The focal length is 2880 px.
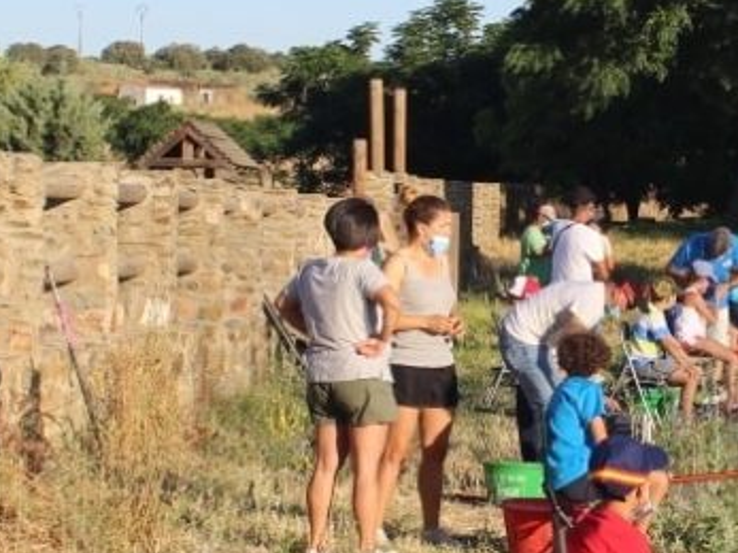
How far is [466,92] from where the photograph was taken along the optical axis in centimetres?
5852

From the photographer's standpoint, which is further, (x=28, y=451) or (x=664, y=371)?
(x=664, y=371)

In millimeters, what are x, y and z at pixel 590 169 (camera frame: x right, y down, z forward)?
(3883, -1894, 50574)

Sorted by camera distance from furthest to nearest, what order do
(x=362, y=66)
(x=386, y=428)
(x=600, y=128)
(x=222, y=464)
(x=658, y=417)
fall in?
(x=362, y=66), (x=600, y=128), (x=658, y=417), (x=222, y=464), (x=386, y=428)

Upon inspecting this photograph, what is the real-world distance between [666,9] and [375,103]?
11785 millimetres

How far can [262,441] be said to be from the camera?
1487 centimetres

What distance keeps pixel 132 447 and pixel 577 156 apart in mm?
37273

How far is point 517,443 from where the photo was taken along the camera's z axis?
1560cm

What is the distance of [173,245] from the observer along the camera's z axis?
1797 cm

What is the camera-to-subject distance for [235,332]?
18.8 m

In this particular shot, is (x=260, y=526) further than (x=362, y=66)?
No

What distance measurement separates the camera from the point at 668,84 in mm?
48054

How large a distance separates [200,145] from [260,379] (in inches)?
1078

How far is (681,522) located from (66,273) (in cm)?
366

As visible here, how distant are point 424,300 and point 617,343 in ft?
29.0

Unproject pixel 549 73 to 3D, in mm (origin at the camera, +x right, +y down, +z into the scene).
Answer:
(3000, -3376, 47850)

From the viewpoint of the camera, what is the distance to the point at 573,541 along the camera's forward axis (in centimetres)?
737

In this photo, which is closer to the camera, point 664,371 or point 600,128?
point 664,371

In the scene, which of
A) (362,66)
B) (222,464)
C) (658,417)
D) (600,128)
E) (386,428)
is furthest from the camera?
(362,66)

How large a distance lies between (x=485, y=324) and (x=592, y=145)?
22087mm

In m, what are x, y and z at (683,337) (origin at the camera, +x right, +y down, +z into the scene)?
(1.90, 0.37, 17.36)

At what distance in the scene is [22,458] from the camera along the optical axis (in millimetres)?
12335

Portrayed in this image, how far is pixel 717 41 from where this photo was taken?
45.7m
